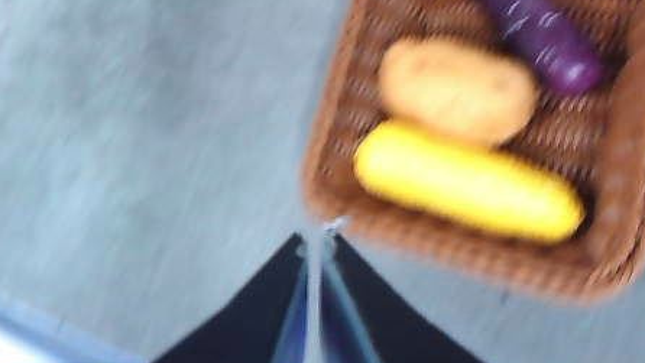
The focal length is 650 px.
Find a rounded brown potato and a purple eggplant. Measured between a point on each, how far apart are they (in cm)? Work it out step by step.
Rounded brown potato: pixel (472, 94), depth ≈ 36.9 cm
Purple eggplant: pixel (538, 32), depth ≈ 37.3 cm
Gap in the image plane ≈ 5.3 cm
Depth gap = 37.3 - 36.9 = 0.4 cm
Straight-line distance = √(gap in the image plane² + depth gap²) = √(5.3² + 0.4²) = 5.3 cm
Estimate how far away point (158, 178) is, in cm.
52.2
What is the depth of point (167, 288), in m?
0.491
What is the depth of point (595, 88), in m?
0.397
